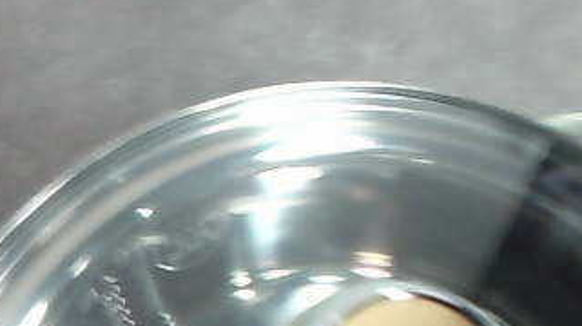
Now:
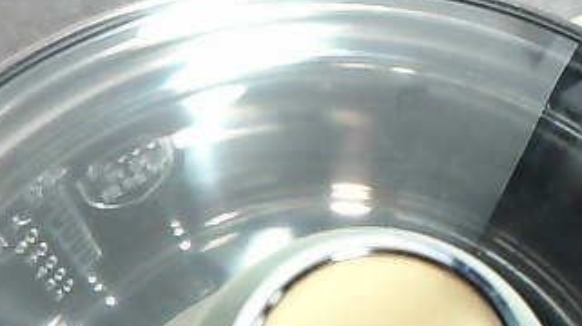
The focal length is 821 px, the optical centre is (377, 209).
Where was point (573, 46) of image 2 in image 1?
[552, 143]
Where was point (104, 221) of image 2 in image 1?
[170, 281]
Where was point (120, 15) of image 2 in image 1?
[193, 116]
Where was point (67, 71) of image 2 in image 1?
[152, 161]
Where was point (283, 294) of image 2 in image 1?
[345, 322]
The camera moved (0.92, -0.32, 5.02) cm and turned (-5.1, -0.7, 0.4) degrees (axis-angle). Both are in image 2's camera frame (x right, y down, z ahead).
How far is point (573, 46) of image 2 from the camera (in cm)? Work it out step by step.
Match in image 1: (552, 143)
Lens distortion: small
With the camera's turn undone = (552, 143) rotated by (5.1, 0.7, -0.4) degrees = (564, 67)
Disparity in y = 67 − 46 = 21 px
Pixels from centre = 67 − 209 = -142 px
Depth = (focal length × move down − pixels from centre × move ahead) ÷ disparity = (821 × (-0.32) − (-142) × 5.02) ÷ 21 = (-262.72 − (-712.84)) ÷ 21 = 450.12 ÷ 21 = 21.4 cm
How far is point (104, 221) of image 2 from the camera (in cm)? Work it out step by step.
Match in image 1: (170, 281)
Lens distortion: small
With the camera's turn undone = (170, 281) rotated by (5.1, 0.7, -0.4) degrees = (182, 209)
Disparity in x = 182 − 104 = 78 px
Pixels from centre = 182 − 377 = -195 px
Depth = (focal length × move right − pixels from centre × move ahead) ÷ disparity = (821 × 0.92 − (-195) × 5.02) ÷ 78 = (755.32 − (-978.9)) ÷ 78 = 1734.22 ÷ 78 = 22.2 cm
